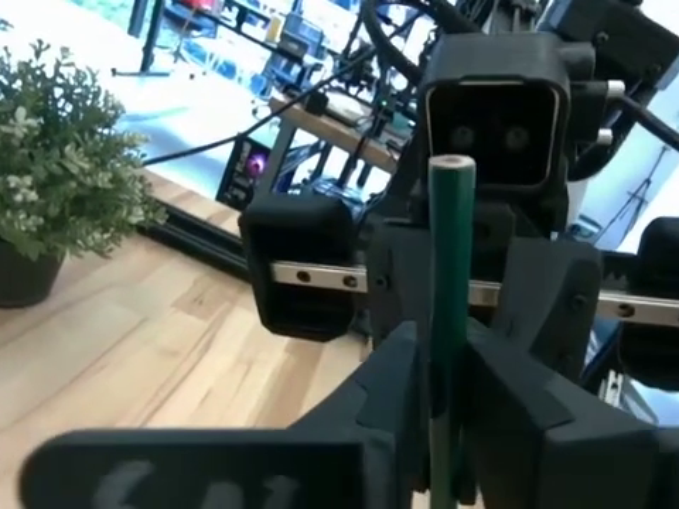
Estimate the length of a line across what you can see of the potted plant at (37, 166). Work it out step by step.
True size ≈ 15.3 cm
Edges: (8, 50), (62, 261)
Size in the image = √((62 − 8)² + (261 − 50)²) = 218 px
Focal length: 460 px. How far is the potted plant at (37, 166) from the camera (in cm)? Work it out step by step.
Distance from the camera = focal length × true size / size in the image = 460 × 15.3 / 218 = 32.3 cm
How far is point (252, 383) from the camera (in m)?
0.460
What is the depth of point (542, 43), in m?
0.153
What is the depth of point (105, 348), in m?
0.414
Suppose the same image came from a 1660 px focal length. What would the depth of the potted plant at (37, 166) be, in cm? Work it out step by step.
Distance from the camera = focal length × true size / size in the image = 1660 × 15.3 / 218 = 116.5 cm
